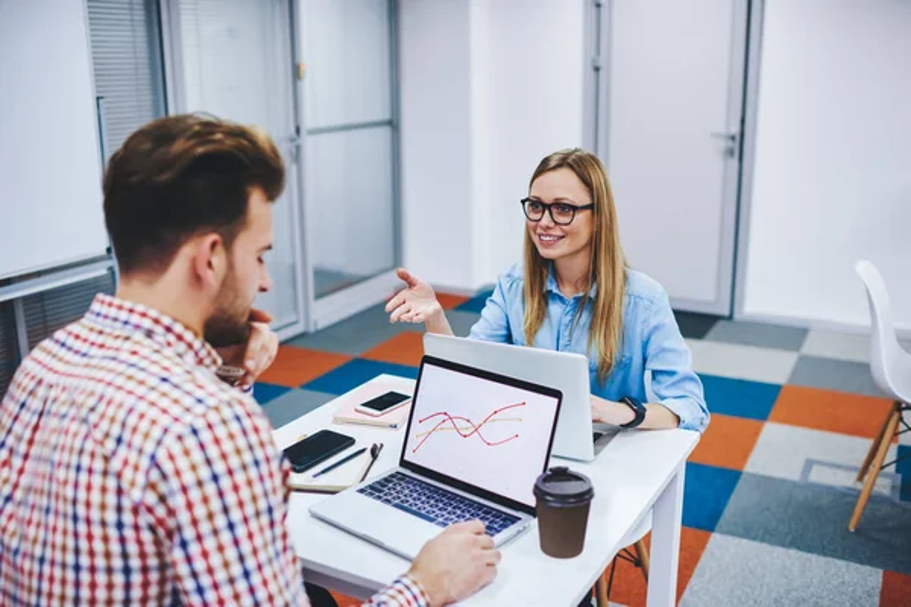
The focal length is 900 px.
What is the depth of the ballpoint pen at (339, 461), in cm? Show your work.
Edges: (312, 477), (366, 448)
Actual span across the line of sight ≈ 12.5 cm
Apparent span = √((366 - 312)² + (477 - 448)²) = 61 px
Distance from the camera = focal length × actual span / apparent span = 900 × 12.5 / 61 = 184.4 cm
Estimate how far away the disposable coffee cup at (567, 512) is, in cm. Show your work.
Edges: (563, 466), (563, 558)
Actual span across the line of sight ≈ 14.8 cm
Apparent span = 558 - 466 = 92 px
Distance from the camera = focal length × actual span / apparent span = 900 × 14.8 / 92 = 144.8 cm
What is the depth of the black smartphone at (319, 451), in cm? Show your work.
Edges: (291, 470), (354, 438)
Actual span across the line of sight ≈ 14.7 cm
Apparent span = √((354 - 291)² + (470 - 438)²) = 71 px
Distance from the camera = focal length × actual span / apparent span = 900 × 14.7 / 71 = 186.3 cm
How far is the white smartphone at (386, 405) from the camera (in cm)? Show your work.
Edges: (360, 412), (407, 394)
Actual span across the line of sight ≈ 11.6 cm
Apparent span = √((407 - 360)² + (412 - 394)²) = 50 px
Distance from the camera = focal length × actual span / apparent span = 900 × 11.6 / 50 = 208.8 cm
